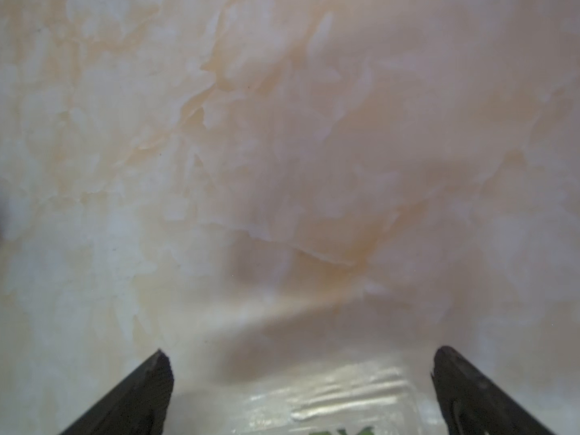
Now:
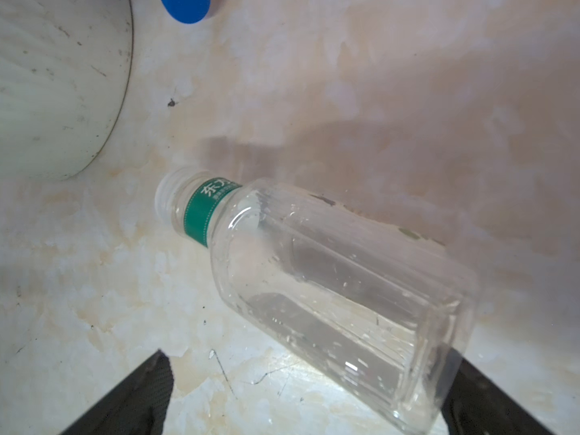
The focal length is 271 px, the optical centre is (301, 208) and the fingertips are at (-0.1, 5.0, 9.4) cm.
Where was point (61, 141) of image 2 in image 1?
out of view
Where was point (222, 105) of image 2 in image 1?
[20, 367]
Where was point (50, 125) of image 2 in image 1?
out of view
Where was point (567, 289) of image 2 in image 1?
out of view
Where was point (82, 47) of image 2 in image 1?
out of view
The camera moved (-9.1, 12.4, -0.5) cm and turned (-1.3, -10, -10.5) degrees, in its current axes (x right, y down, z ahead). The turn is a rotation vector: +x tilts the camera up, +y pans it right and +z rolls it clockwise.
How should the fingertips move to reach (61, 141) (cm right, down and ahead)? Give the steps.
Match in image 1: out of view, so can't triangulate
Estimated depth ≈ 21.9 cm
Right of the camera ≈ -19.4 cm
Down from the camera ≈ -5.1 cm
From the fingertips = (right, down, depth) - fingertips = (-19.4, -5.1, 21.9) - (-0.1, 5.0, 9.4) = (-19.3, -10.1, 12.5) cm
Between the fingers? no
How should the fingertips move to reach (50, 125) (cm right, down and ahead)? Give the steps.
Match in image 1: out of view, so can't triangulate
Estimated depth ≈ 20.5 cm
Right of the camera ≈ -19.0 cm
Down from the camera ≈ -5.9 cm
From the fingertips = (right, down, depth) - fingertips = (-19.0, -5.9, 20.5) - (-0.1, 5.0, 9.4) = (-18.9, -10.9, 11.1) cm
Between the fingers? no
